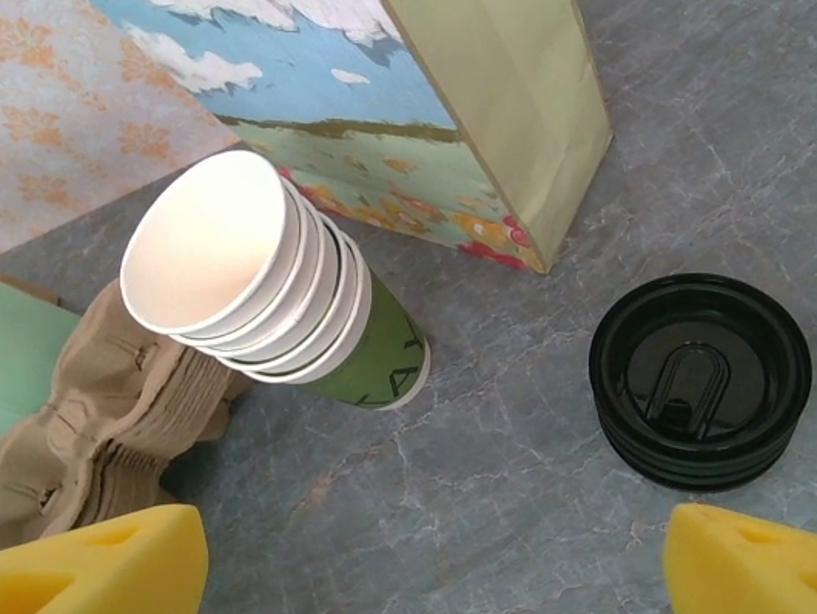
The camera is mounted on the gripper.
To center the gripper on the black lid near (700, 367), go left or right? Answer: Right.
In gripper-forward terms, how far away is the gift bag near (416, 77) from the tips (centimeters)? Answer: Approx. 17.9 centimeters.
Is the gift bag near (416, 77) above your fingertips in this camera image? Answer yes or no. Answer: Yes.
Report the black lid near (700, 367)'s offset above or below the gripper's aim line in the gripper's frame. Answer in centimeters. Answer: Down 7.4 centimeters.
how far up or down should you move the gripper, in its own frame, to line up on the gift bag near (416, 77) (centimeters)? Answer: Up 5.0 centimeters.
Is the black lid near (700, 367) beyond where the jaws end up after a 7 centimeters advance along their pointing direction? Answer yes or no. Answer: Yes.
